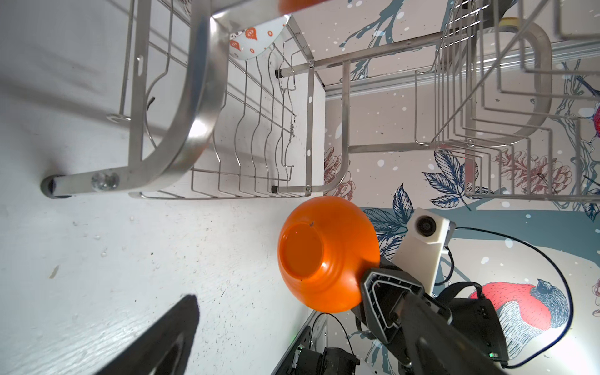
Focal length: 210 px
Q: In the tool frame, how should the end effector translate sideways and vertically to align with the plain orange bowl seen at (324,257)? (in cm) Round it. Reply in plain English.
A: Shift 2cm to the right and 4cm down.
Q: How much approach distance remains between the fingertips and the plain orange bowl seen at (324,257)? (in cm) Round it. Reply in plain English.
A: Around 7cm forward.
